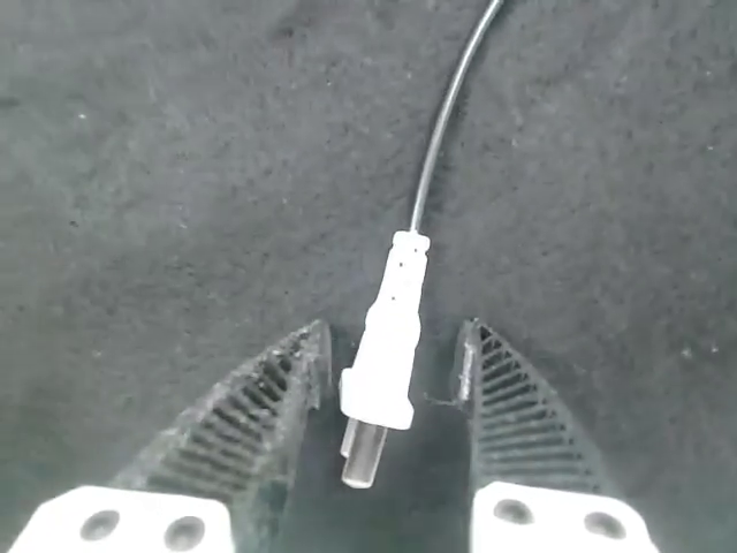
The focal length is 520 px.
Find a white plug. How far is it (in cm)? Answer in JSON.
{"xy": [374, 386], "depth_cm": 11.7}
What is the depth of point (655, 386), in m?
0.132
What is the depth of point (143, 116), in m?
0.128
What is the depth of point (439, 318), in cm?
13.1
